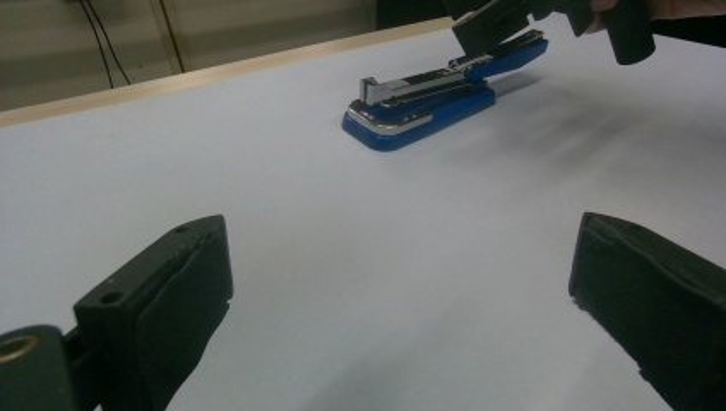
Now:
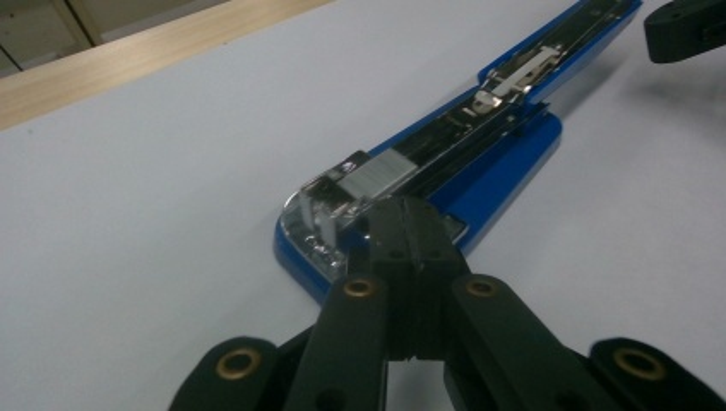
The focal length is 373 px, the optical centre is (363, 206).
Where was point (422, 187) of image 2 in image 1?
[411, 96]
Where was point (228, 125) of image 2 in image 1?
[319, 84]
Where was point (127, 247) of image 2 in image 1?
[272, 118]
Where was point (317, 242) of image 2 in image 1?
[363, 109]
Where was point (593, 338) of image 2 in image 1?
[484, 161]
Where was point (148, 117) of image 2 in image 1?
[278, 78]
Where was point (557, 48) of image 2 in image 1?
[493, 55]
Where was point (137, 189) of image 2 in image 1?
[275, 101]
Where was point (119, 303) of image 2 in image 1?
[271, 133]
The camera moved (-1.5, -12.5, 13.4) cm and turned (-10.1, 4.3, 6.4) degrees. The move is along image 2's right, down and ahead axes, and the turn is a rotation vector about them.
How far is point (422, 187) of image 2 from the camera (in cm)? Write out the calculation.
In image 1: (411, 96)
Lens distortion: small
Corrected for the turn = (411, 96) rotated by (10.1, -4.3, -6.4) degrees = (368, 17)
Disparity in y = 17 - 187 = -170 px
Pixels from centre = 17 - 206 = -189 px
Depth = (focal length · move down - pixels from centre · move ahead) / disparity = (373 · (-12.5) - (-189) · 13.4) / (-170) = (-4662.5 - (-2532.6)) / (-170) = -2129.9 / (-170) = 12.5 cm
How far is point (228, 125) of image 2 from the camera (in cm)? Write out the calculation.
In image 1: (319, 84)
Lens distortion: small
Corrected for the turn = (319, 84) rotated by (10.1, -4.3, -6.4) degrees = (267, 12)
Disparity in y = 12 - 125 = -113 px
Pixels from centre = 12 - 206 = -194 px
Depth = (focal length · move down - pixels from centre · move ahead) / disparity = (373 · (-12.5) - (-194) · 13.4) / (-113) = (-4662.5 - (-2599.6)) / (-113) = -2062.9 / (-113) = 18.3 cm
